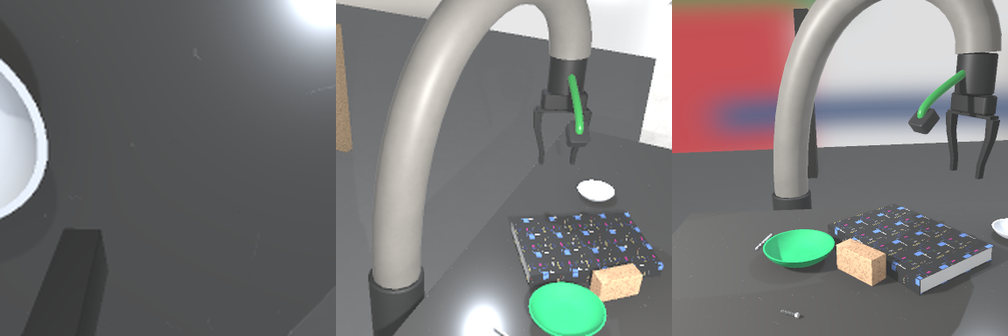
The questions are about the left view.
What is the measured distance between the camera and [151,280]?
0.285 meters

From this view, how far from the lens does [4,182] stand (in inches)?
9.74

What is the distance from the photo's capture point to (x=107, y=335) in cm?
30.8

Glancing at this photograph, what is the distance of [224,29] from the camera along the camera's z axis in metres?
0.218

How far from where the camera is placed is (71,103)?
23.9cm

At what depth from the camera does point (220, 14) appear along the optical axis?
0.706ft

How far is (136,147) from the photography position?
247mm

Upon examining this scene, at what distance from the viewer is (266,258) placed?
273 millimetres
